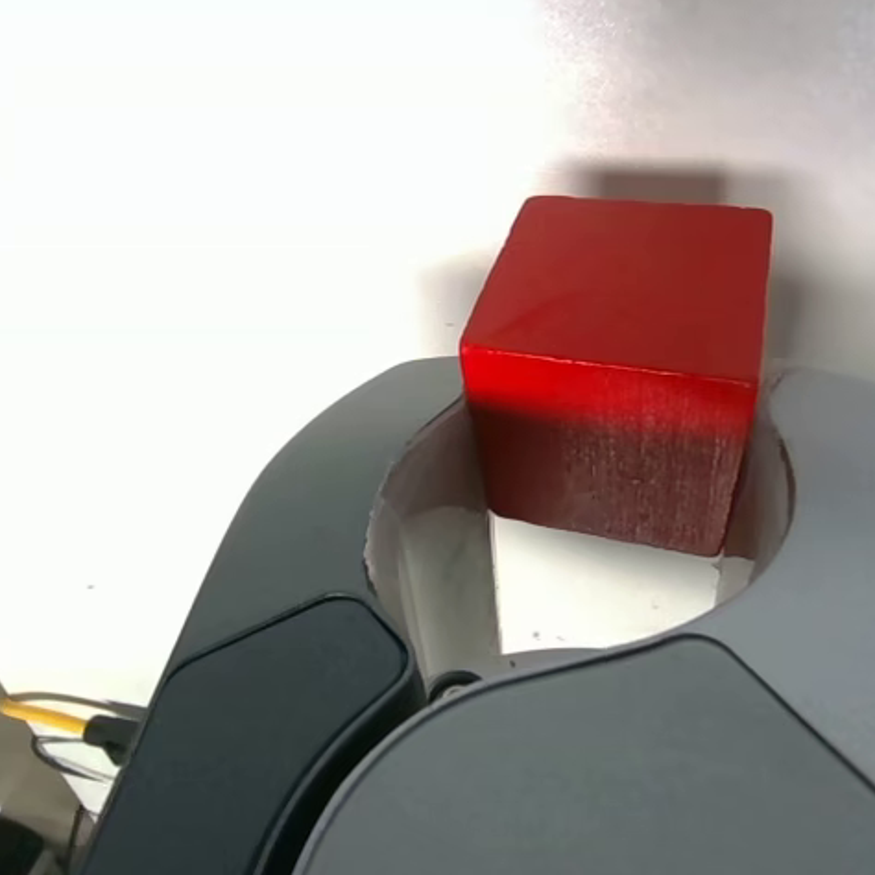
The red cube is roughly 0.039 meters across.
The red cube sits 0.096 meters from the camera.
